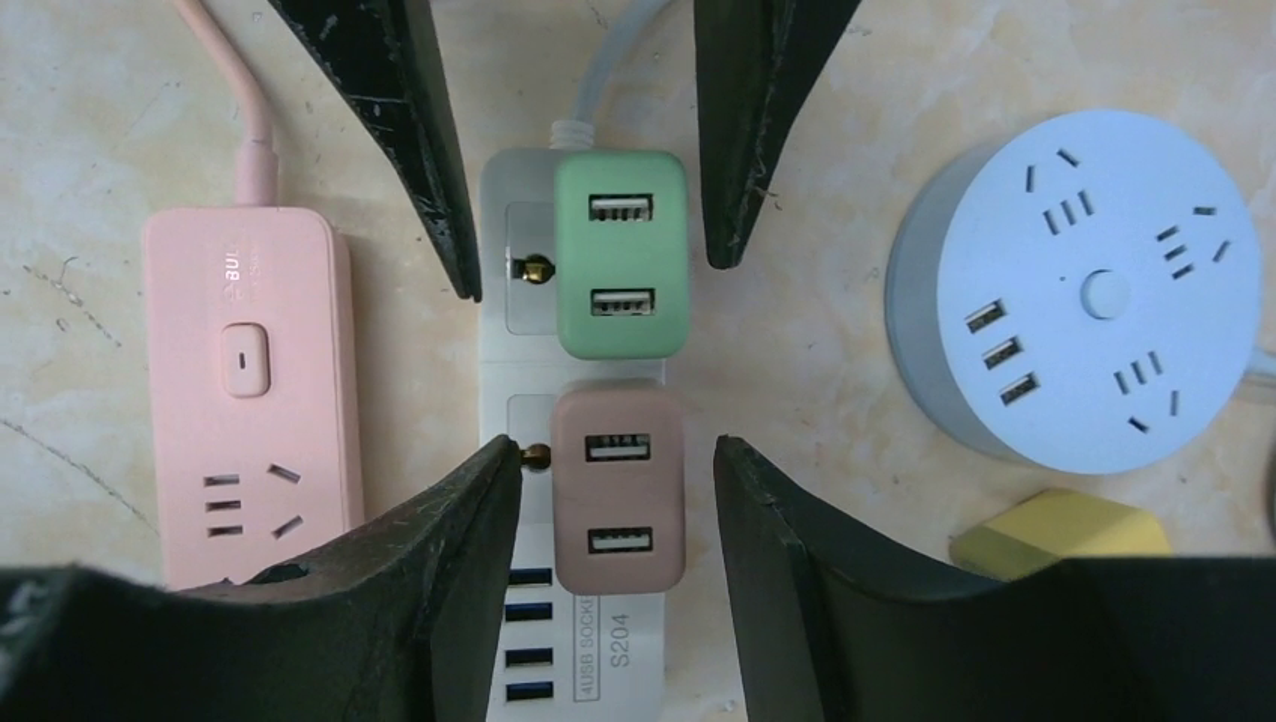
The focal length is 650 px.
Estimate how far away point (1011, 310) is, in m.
0.187
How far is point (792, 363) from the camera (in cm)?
20.9
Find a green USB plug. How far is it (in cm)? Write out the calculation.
Position in the image: (622, 262)
Endpoints: (621, 152), (621, 358)
Size in the image = 358 − 152 = 206 px
Real size ≈ 3.9 cm
Depth = focal length × real size ÷ size in the image = 650 × 3.9 ÷ 206 = 12.3 cm
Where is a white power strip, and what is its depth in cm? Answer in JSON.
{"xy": [592, 647], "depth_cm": 17.4}
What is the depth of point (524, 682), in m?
0.172
